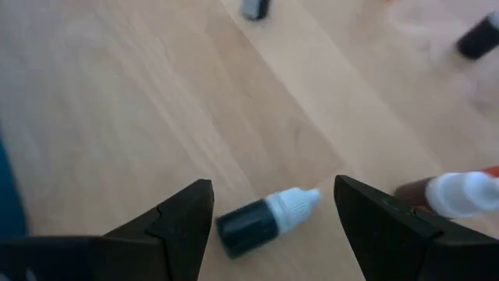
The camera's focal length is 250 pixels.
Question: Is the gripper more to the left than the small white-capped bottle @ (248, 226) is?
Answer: No

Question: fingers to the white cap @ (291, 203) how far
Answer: I estimate 1.1 centimeters.

